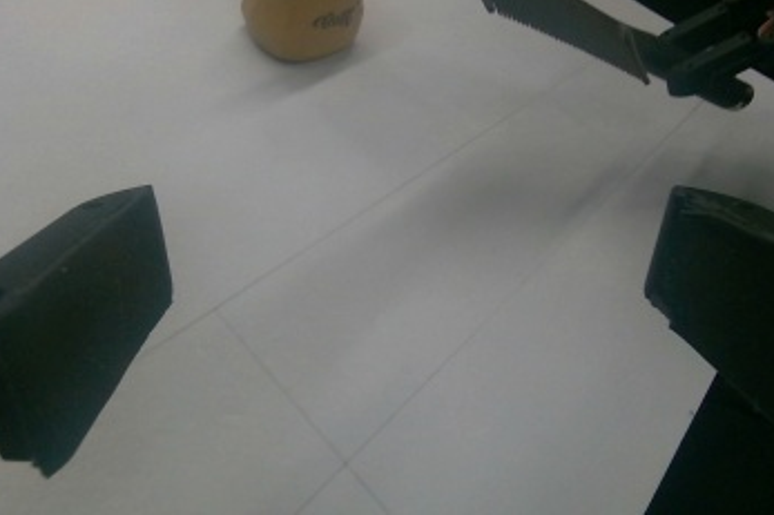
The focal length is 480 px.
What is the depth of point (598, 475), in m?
0.222
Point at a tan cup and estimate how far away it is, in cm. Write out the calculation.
Location: (302, 14)
Opposite edges: (246, 21), (360, 21)
Apparent size = 360 − 246 = 114 px
True size ≈ 7.9 cm
Depth = focal length × true size / apparent size = 480 × 7.9 / 114 = 33.3 cm
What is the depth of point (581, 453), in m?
0.226
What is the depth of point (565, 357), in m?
0.254
